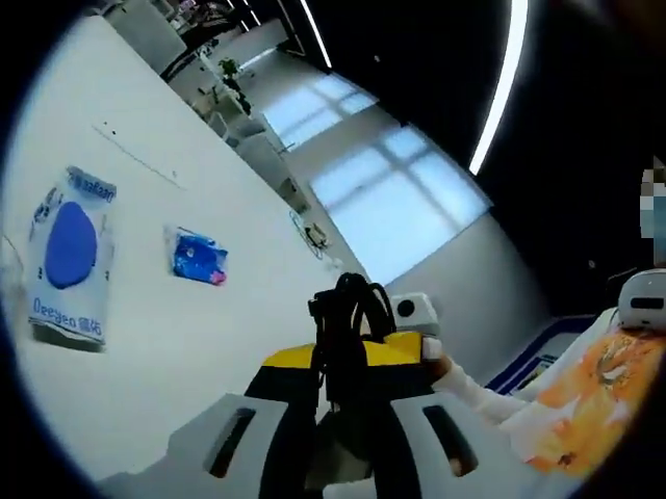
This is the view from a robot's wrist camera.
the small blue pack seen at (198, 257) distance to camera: 1.1 feet.
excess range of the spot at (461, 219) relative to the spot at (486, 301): 1.0 feet.
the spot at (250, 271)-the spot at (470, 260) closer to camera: The spot at (250, 271).
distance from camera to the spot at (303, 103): 11.1 feet.
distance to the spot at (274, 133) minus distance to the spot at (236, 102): 2.9 feet.
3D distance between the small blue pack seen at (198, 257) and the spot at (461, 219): 8.6 feet.
